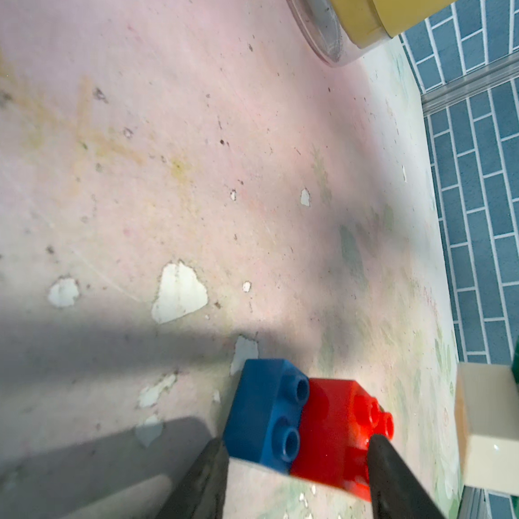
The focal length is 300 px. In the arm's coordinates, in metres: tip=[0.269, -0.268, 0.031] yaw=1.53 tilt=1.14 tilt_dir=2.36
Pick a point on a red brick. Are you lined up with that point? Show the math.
Red brick: at (334, 432)
Going straight down, the gripper lands at: (295, 440)
Gap right in the image ≈ 0.008 m
Gap up in the image ≈ 0.002 m
Image right, in the arm's axes = (cos(yaw), sin(yaw)) = (cos(1.53), sin(1.53)) = (0.041, 0.999)
Image up, in the arm's axes = (-sin(yaw), cos(yaw)) = (-0.999, 0.041)
Move = gap right * image right + gap up * image up = 0.008 * (0.041, 0.999) + 0.002 * (-0.999, 0.041) = (-0.002, 0.008) m
Goal = tip + move = (0.269, -0.268) + (-0.002, 0.008) = (0.267, -0.260) m
Distance to move = sqrt((-0.002)^2 + 0.008^2) = 0.008 m
Lined up (within 0.02 m)? 0.008 < 0.02, so yes
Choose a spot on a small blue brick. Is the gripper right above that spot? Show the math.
Small blue brick: at (266, 414)
Going straight down, the gripper lands at: (295, 440)
Gap right in the image ≈ -0.007 m
Gap up in the image ≈ 0.008 m
Image right, in the arm's axes = (cos(yaw), sin(yaw)) = (cos(1.53), sin(1.53)) = (0.041, 0.999)
Image up, in the arm's axes = (-sin(yaw), cos(yaw)) = (-0.999, 0.041)
Move = gap right * image right + gap up * image up = -0.007 * (0.041, 0.999) + 0.008 * (-0.999, 0.041) = (-0.008, -0.007) m
Goal = tip + move = (0.269, -0.268) + (-0.008, -0.007) = (0.261, -0.275) m
Distance to move = sqrt((-0.008)^2 + (-0.007)^2) = 0.011 m
Lined up (within 0.02 m)? 0.011 < 0.02, so yes
